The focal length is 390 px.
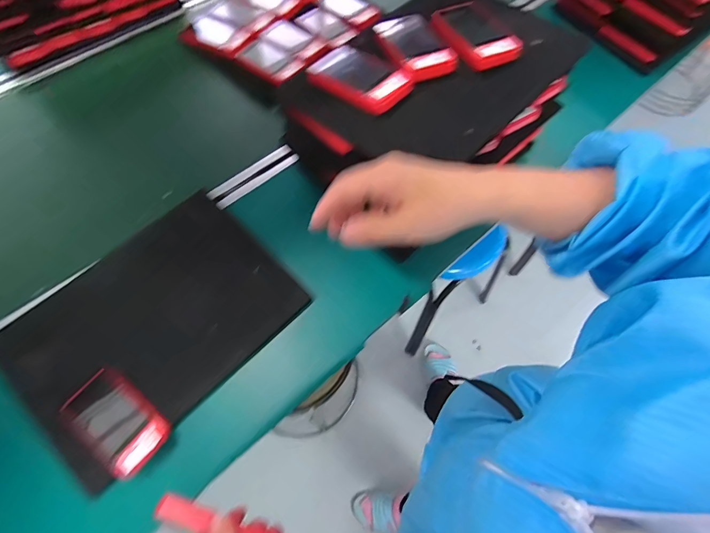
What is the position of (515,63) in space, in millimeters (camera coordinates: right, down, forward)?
(199, -252, 486)

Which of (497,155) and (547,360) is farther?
(547,360)

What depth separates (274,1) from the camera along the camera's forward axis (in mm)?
780

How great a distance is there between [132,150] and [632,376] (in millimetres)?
862

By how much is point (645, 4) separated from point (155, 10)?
909 millimetres

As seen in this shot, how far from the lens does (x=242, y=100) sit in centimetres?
71.3

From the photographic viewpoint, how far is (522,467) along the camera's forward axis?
24.0 cm

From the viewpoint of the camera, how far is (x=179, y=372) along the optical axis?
0.568m

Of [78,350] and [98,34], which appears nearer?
[78,350]

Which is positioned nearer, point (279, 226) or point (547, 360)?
point (279, 226)

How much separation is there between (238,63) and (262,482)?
115.2 cm

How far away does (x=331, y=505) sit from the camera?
4.001ft

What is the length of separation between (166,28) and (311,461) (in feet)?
3.972

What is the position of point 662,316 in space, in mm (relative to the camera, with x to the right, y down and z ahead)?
(178, 29, 227)

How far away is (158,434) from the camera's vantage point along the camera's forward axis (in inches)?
17.88

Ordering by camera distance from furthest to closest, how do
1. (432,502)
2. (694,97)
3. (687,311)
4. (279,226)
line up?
(694,97) → (279,226) → (432,502) → (687,311)

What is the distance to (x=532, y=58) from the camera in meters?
0.502

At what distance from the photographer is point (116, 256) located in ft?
1.828

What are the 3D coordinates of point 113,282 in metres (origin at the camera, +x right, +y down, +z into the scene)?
(-0.341, 0.022, 0.551)

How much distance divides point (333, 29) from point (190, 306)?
567 millimetres

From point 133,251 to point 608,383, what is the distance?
58.6cm

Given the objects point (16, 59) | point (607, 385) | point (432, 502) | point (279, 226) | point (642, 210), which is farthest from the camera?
point (16, 59)

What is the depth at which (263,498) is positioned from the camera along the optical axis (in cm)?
119.5
